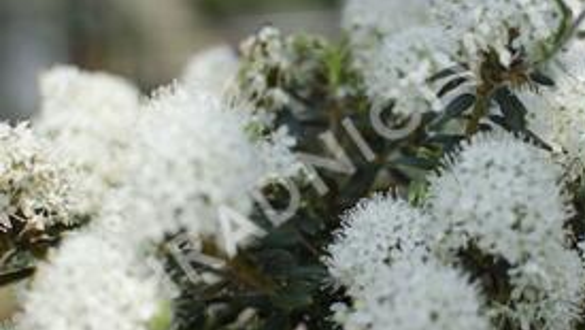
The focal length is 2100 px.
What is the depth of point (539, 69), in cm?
86.7
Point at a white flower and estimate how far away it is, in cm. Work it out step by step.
Pixel: (192, 169)
Edges: (109, 222), (249, 130)
Apparent size = √((249 - 109)² + (222 - 130)²) = 168 px
Real size ≈ 5.9 cm
Depth = focal length × real size / apparent size = 2100 × 5.9 / 168 = 73.8 cm
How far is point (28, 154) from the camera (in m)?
0.853
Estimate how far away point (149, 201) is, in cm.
72.8
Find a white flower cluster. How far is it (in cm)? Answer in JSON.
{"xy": [441, 239], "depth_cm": 78.7}
